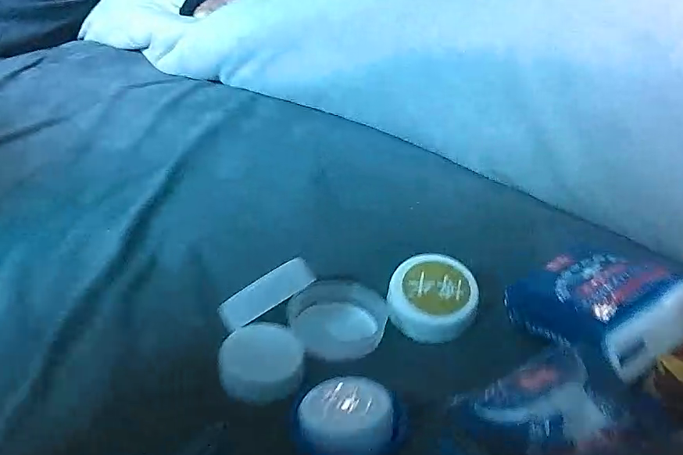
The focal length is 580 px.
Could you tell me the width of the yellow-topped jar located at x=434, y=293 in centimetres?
About 4.1 centimetres
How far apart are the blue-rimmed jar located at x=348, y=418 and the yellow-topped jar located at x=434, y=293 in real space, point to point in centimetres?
About 8.2 centimetres
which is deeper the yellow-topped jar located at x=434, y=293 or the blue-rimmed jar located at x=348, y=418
The yellow-topped jar
